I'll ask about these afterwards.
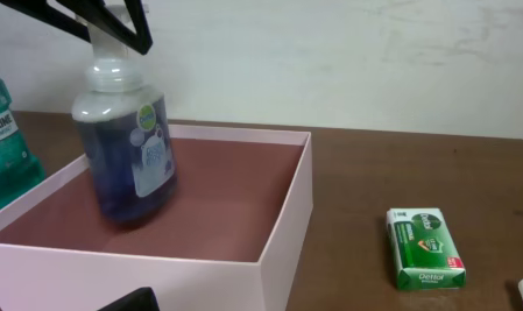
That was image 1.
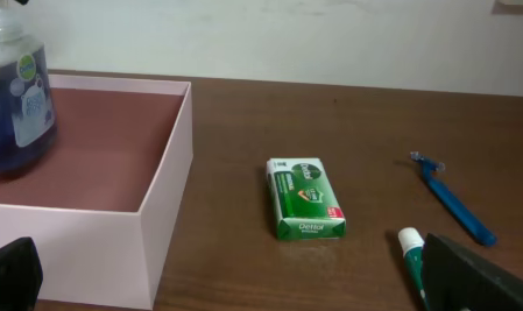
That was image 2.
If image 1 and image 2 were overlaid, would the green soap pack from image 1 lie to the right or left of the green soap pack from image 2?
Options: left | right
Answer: right
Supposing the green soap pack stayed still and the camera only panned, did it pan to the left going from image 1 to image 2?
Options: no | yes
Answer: no
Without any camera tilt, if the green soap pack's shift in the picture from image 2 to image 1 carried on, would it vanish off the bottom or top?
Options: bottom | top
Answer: bottom
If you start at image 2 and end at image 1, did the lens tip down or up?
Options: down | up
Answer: up
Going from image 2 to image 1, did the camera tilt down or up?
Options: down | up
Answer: up
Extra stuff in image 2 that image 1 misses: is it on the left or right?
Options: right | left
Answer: right
